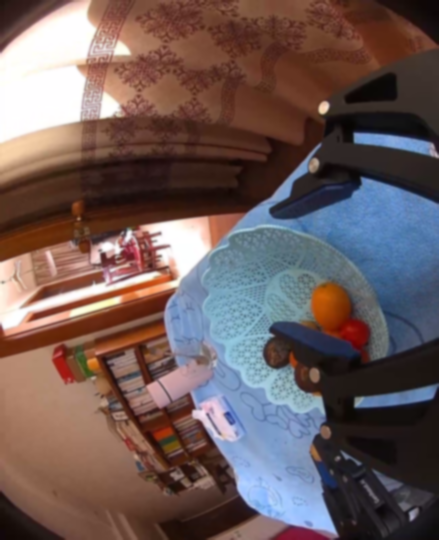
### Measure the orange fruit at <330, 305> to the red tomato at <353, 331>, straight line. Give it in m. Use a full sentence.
The real-world distance between the orange fruit at <330, 305> and the red tomato at <353, 331> is approximately 0.030 m.

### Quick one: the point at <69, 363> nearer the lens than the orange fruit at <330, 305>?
no

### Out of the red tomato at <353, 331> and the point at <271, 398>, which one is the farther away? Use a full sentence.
In terms of distance to the camera, between the red tomato at <353, 331> and the point at <271, 398> the larger belongs to the point at <271, 398>.

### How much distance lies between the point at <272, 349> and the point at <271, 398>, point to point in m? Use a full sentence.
In the real scene, the point at <272, 349> and the point at <271, 398> are separated by 0.067 m, point to point.

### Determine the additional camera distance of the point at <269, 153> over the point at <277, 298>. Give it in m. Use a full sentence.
How much farther the point at <269, 153> is than the point at <277, 298> from the camera: 0.695 m.

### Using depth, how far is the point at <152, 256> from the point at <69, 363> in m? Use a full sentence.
The real-world distance between the point at <152, 256> and the point at <69, 363> is approximately 2.061 m.

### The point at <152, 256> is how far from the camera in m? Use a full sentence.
As far as I can tell, the point at <152, 256> is 2.865 m from the camera.

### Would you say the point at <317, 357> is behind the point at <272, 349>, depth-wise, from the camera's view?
no

